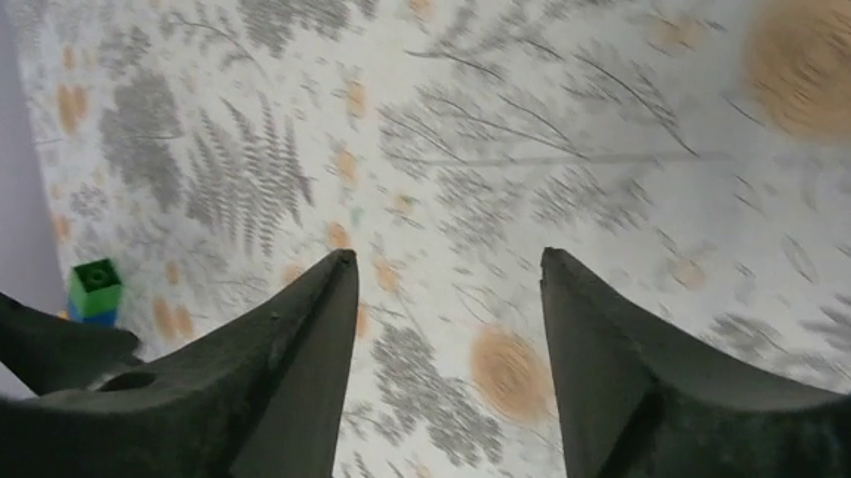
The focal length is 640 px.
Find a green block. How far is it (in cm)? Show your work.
Position in the image: (93, 286)
Endpoints: (89, 262), (101, 313)
Size in the image = sqrt((101 - 89)^2 + (313 - 262)^2) = 52 px
Real size: about 4.6 cm
Depth = focal length * real size / size in the image = 640 * 4.6 / 52 = 56.6 cm
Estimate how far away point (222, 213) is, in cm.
41.4
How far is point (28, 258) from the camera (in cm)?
74.2
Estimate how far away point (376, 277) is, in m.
0.317
